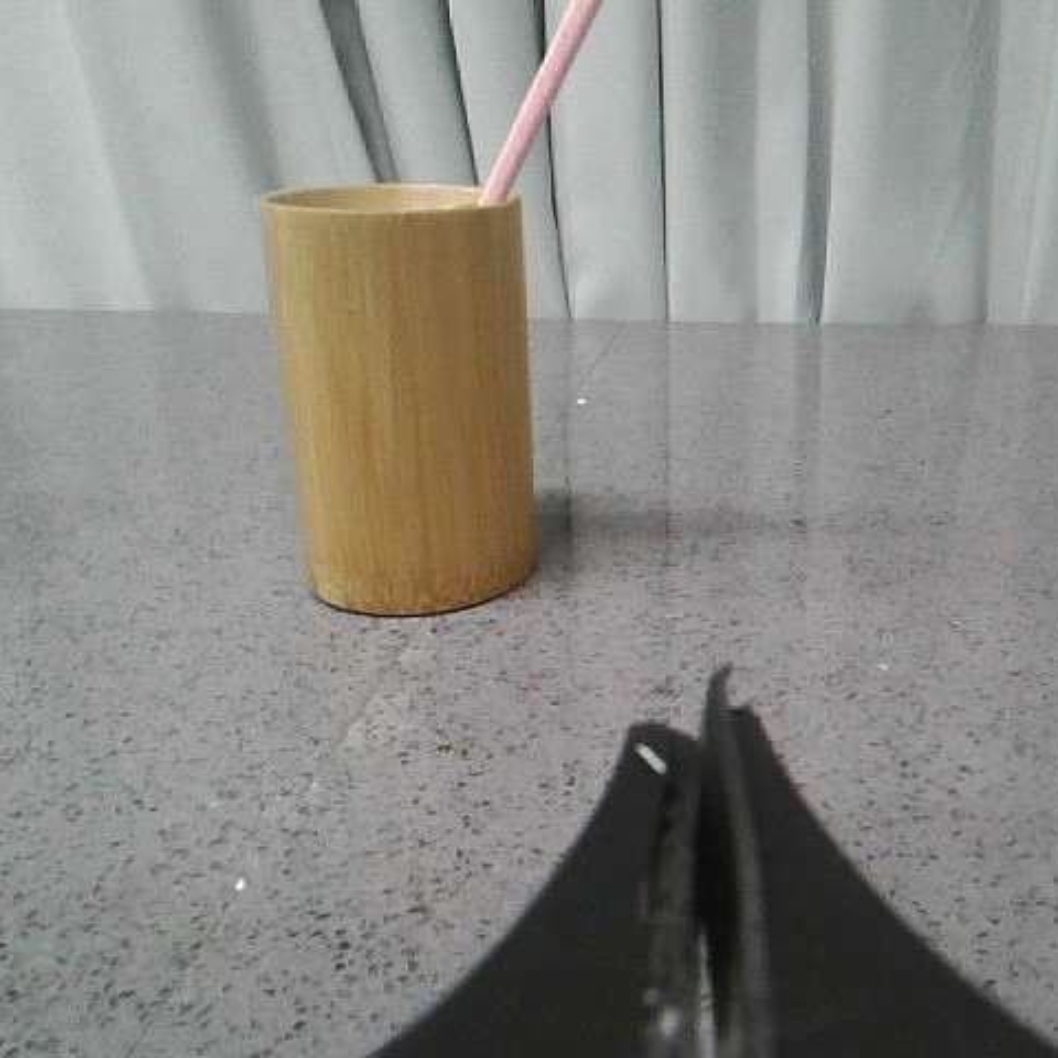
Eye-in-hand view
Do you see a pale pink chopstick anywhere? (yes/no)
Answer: Yes
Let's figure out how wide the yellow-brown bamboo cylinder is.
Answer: 0.076 metres
